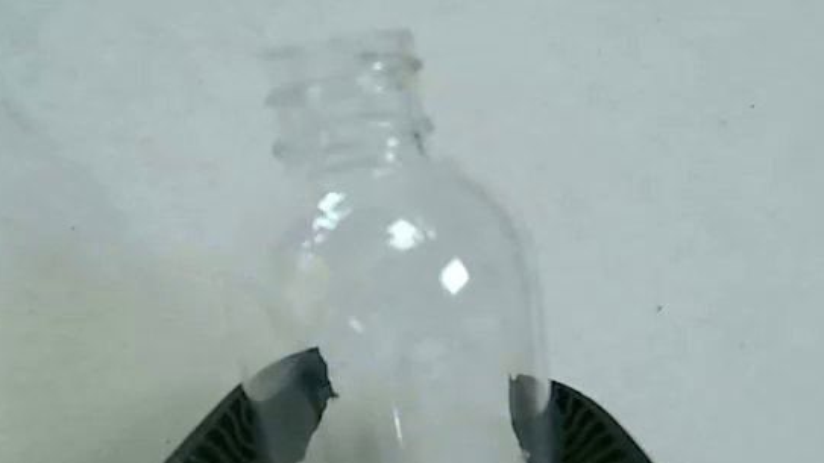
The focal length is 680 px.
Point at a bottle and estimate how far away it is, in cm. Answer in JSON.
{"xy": [398, 272], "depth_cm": 14.9}
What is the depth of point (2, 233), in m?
0.131
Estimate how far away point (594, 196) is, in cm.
18.1
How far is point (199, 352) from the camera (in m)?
0.139
